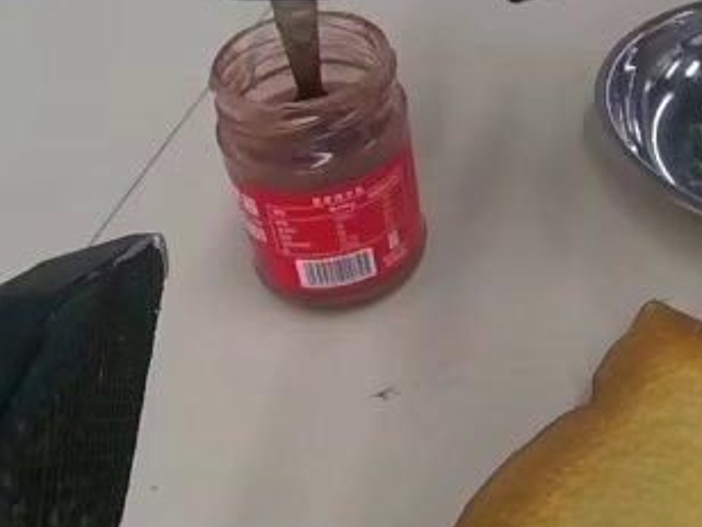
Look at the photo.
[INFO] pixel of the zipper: Not in the image.
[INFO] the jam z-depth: 0.237 m.
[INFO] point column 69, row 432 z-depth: 0.074 m.
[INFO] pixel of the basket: Can't see any basket.
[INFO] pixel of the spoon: column 292, row 49
